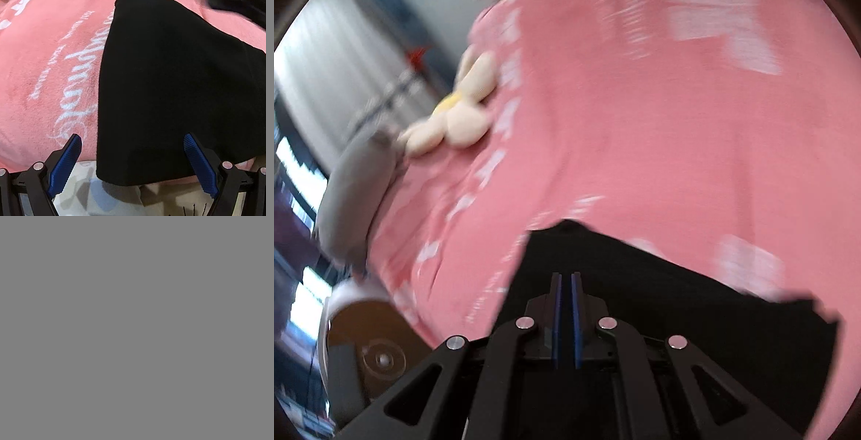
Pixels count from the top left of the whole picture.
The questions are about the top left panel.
The pink bed blanket at column 37, row 56 lies at a distance from the black folded pants at column 180, row 84 of about 22 centimeters.
The direct distance between the surface at column 215, row 148 and the surface at column 147, row 145 works out to 7 centimeters.
Relative to the camera, the black folded pants at column 180, row 84 sits at a depth of 14 centimeters.
